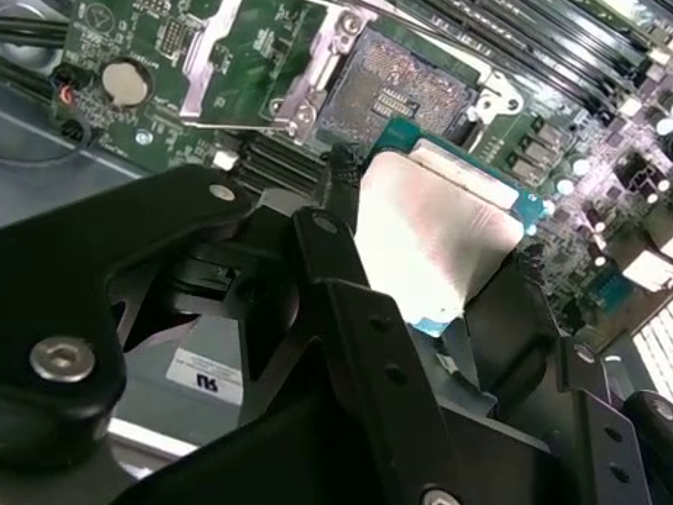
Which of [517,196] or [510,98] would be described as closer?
[517,196]

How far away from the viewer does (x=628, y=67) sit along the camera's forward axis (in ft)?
0.810

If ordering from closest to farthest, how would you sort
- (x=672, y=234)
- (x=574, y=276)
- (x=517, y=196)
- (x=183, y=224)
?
1. (x=183, y=224)
2. (x=517, y=196)
3. (x=672, y=234)
4. (x=574, y=276)

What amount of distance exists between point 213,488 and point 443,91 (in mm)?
233

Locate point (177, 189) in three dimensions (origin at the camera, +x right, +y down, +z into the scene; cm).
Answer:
(-2.7, -1.1, 10.0)

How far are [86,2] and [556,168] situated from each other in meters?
0.228

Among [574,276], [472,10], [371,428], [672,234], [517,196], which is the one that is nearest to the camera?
[371,428]

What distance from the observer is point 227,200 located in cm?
10.4

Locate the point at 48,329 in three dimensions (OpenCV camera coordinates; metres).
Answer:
(-0.032, 0.008, 0.066)

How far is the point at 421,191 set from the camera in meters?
0.139

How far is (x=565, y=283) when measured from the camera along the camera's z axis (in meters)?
0.319

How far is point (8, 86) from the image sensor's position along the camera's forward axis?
29.9 cm

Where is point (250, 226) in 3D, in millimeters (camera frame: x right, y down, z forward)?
(-16, -5, 110)

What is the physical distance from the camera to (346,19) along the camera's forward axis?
0.248 metres

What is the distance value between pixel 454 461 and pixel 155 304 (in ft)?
0.193

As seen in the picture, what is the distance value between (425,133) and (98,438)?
3.88 inches

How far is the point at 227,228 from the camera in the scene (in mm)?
102

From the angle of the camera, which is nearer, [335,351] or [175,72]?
[335,351]

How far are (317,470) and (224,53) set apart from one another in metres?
0.234

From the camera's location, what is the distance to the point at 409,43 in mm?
253

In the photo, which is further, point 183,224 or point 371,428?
point 183,224

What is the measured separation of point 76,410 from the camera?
59 millimetres

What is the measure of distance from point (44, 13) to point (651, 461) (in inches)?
11.93
